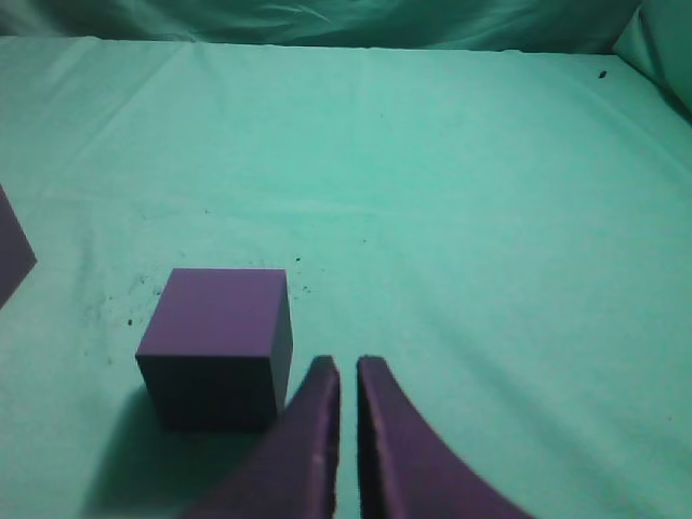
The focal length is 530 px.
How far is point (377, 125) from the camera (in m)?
0.49
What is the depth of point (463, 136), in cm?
47.7
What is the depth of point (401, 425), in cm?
8.6
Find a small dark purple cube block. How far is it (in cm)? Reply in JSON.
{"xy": [218, 342], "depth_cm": 21.9}
